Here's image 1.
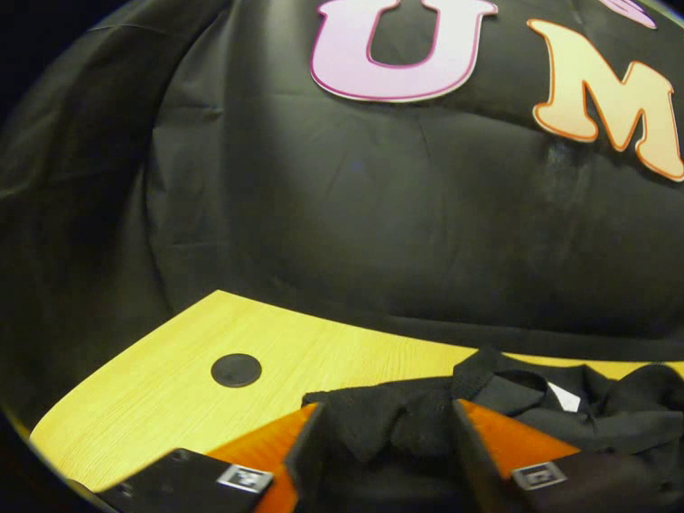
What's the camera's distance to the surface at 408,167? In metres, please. 0.359m
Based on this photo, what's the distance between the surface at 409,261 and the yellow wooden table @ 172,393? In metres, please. 0.338m
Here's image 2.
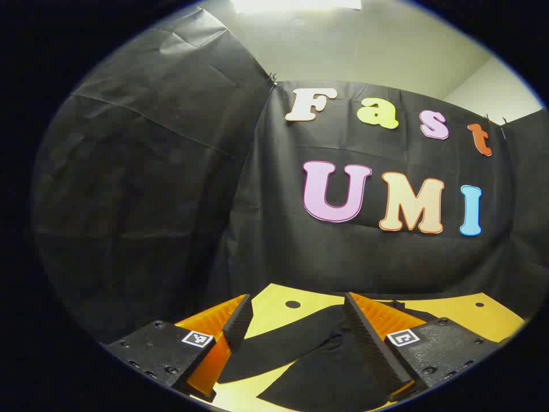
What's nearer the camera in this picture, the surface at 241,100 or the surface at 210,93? The surface at 210,93
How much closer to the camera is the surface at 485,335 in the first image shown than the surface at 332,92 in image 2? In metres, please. 0.482m
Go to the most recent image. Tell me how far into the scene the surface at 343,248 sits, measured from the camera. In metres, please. 0.714m
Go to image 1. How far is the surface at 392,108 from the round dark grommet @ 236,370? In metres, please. 0.404m
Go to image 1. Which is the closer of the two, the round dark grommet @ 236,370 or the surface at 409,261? The round dark grommet @ 236,370
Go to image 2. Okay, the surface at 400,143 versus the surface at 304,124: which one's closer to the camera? The surface at 400,143
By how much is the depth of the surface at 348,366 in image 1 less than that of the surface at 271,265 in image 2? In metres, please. 0.620m
